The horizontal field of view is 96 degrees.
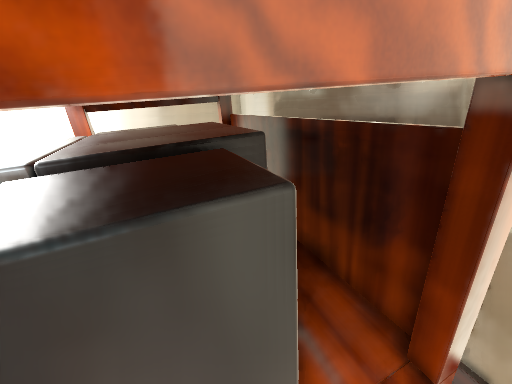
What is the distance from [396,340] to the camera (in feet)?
0.999

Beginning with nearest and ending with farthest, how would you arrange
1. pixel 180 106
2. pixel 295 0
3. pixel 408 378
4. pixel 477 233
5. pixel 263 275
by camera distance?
pixel 295 0, pixel 263 275, pixel 477 233, pixel 408 378, pixel 180 106

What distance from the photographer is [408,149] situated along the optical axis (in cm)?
25.6

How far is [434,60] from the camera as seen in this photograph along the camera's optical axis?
105mm

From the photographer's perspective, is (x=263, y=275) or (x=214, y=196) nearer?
(x=214, y=196)

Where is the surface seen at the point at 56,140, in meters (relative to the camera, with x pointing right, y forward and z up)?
(-0.713, 0.827, 0.184)

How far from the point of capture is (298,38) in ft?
0.250

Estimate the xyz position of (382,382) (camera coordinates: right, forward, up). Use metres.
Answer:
(0.143, 0.262, -0.216)

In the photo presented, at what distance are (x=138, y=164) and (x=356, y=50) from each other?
19.7 centimetres

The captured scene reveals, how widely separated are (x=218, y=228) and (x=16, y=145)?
1.049 meters

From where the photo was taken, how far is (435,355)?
0.248 meters

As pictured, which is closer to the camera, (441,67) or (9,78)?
(9,78)

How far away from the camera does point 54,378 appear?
11.4cm

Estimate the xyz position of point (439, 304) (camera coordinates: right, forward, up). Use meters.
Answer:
(0.184, 0.231, -0.113)

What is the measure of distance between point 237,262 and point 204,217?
0.123 ft

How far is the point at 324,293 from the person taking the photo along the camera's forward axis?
1.264ft

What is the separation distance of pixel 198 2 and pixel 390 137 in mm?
273

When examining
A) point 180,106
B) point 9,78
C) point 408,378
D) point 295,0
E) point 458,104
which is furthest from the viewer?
point 180,106

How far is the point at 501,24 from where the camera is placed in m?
0.117

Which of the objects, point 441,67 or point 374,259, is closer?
point 441,67

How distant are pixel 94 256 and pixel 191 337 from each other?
0.256 feet

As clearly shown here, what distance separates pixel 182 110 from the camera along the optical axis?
3.172 ft

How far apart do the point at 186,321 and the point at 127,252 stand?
0.058 m
